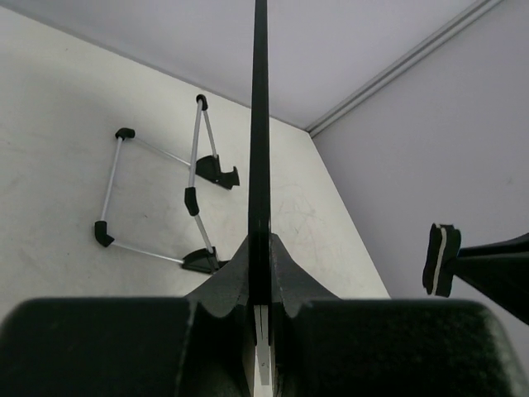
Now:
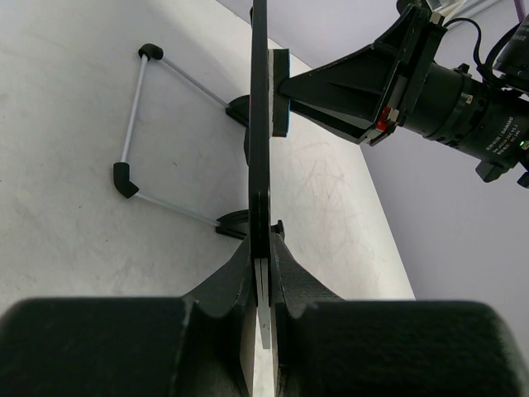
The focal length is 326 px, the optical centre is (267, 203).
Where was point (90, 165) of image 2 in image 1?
[76, 223]
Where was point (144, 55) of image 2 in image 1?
[119, 137]
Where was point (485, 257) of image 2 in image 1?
hidden
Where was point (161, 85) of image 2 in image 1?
[134, 157]
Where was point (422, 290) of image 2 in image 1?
hidden
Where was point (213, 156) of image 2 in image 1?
[180, 207]
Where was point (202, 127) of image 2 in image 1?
[170, 185]
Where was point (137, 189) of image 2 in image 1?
[113, 239]
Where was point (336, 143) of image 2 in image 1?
[306, 184]
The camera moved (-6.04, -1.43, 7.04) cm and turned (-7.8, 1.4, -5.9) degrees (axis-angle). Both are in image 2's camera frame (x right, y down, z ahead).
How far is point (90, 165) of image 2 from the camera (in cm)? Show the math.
Same point in image 1: (76, 223)
Lens distortion: small
Corrected for the turn = (76, 223) rotated by (7.8, -1.4, 5.9) degrees = (65, 158)
Disparity in x = 65 - 90 = -25 px
Pixels from centre = 65 - 267 = -202 px
Depth = (focal length * move right - pixels from centre * move ahead) / disparity = (326 * (-6.04) - (-202) * 7.04) / (-25) = (-1969.04 - (-1422.08)) / (-25) = -546.96 / (-25) = 21.9 cm
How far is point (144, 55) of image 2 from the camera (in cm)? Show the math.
Same point in image 1: (119, 137)
Lens distortion: small
Corrected for the turn = (119, 137) rotated by (7.8, -1.4, 5.9) degrees = (113, 72)
Disparity in x = 113 - 144 = -31 px
Pixels from centre = 113 - 267 = -154 px
Depth = (focal length * move right - pixels from centre * move ahead) / disparity = (326 * (-6.04) - (-154) * 7.04) / (-31) = (-1969.04 - (-1084.16)) / (-31) = -884.88 / (-31) = 28.5 cm
